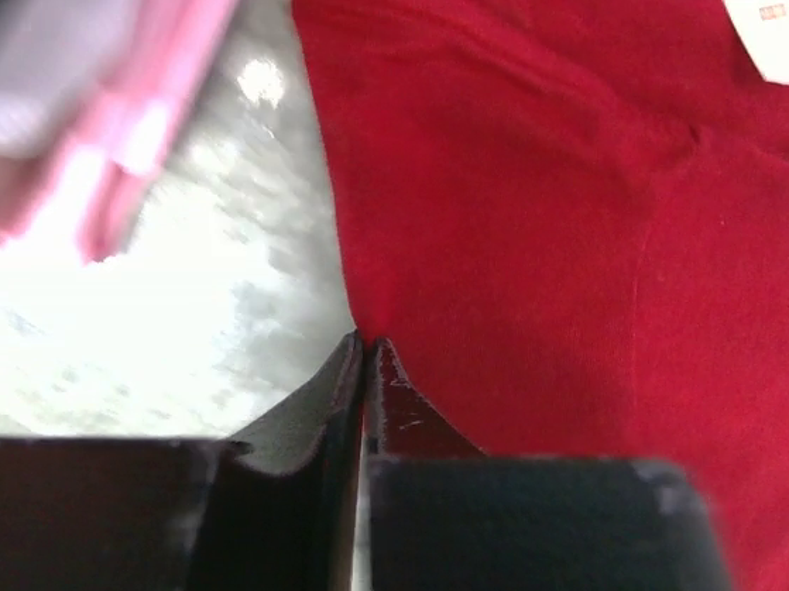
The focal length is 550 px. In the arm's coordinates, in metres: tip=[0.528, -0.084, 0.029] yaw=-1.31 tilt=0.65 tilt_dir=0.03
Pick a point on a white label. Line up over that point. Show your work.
White label: pixel (782, 21)
Where the gripper would land: (364, 336)
Gap right in the picture ≈ 0.109 m
Gap up in the picture ≈ 0.086 m
Picture right, in the arm's axes = (cos(yaw), sin(yaw)) = (cos(-1.31), sin(-1.31)) = (0.258, -0.966)
Picture up, in the arm's axes = (-sin(yaw), cos(yaw)) = (0.966, 0.258)
Move = gap right × picture right + gap up × picture up = 0.109 × (0.258, -0.966) + 0.086 × (0.966, 0.258) = (0.111, -0.083) m
New position = tip + move = (0.528, -0.084) + (0.111, -0.083) = (0.639, -0.167) m
Length of the move = √(0.111² + (-0.083)²) = 0.139 m
Lined up already (within 0.02 m)? 0.139 ≥ 0.02, so no
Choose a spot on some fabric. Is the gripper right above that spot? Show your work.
Fabric: pixel (592, 216)
Where the gripper would land: (364, 336)
Gap right in the picture ≈ 0.064 m
Gap up in the picture ≈ 0.034 m
Picture right, in the arm's axes = (cos(yaw), sin(yaw)) = (cos(-1.31), sin(-1.31)) = (0.258, -0.966)
Picture up, in the arm's axes = (-sin(yaw), cos(yaw)) = (0.966, 0.258)
Move = gap right × picture right + gap up × picture up = 0.064 × (0.258, -0.966) + 0.034 × (0.966, 0.258) = (0.049, -0.053) m
New position = tip + move = (0.528, -0.084) + (0.049, -0.053) = (0.577, -0.137) m
Length of the move = √(0.049² + (-0.053)²) = 0.072 m
Lined up (within 0.02 m)? 0.072 ≥ 0.02, so no
